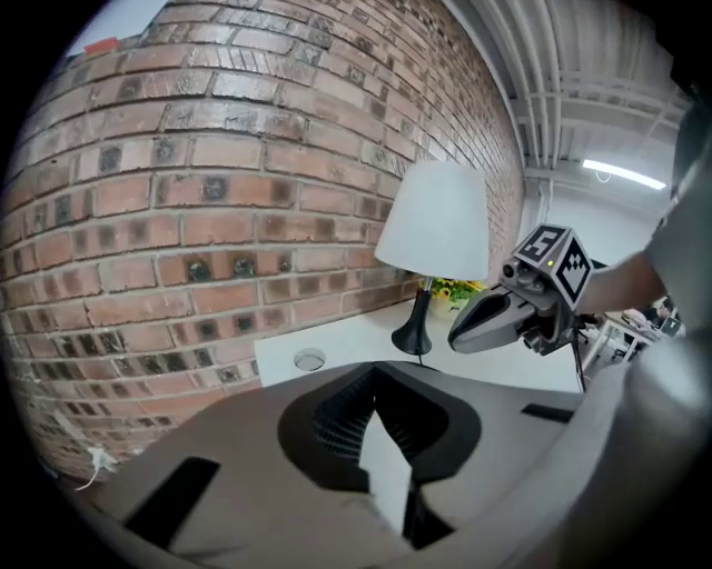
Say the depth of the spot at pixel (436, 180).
211 millimetres
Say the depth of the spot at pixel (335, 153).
279 millimetres
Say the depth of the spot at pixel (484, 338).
157 millimetres
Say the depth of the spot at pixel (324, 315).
388 millimetres
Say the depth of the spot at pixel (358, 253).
396 millimetres
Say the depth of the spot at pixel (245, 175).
203 millimetres
